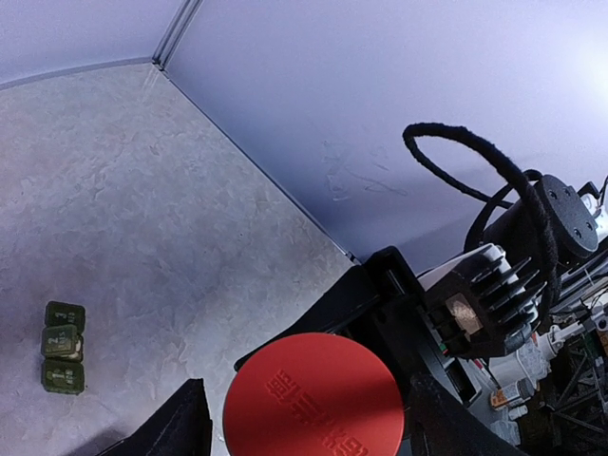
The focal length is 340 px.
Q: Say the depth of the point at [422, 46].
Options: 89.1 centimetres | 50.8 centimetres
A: 50.8 centimetres
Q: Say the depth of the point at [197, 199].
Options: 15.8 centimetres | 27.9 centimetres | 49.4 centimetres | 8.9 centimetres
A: 49.4 centimetres
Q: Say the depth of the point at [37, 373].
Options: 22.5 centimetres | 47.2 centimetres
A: 22.5 centimetres
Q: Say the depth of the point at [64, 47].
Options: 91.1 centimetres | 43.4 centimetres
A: 43.4 centimetres
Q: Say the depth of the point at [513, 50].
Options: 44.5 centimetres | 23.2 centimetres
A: 44.5 centimetres
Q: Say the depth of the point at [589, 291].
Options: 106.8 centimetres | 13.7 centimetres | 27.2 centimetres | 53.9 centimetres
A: 53.9 centimetres
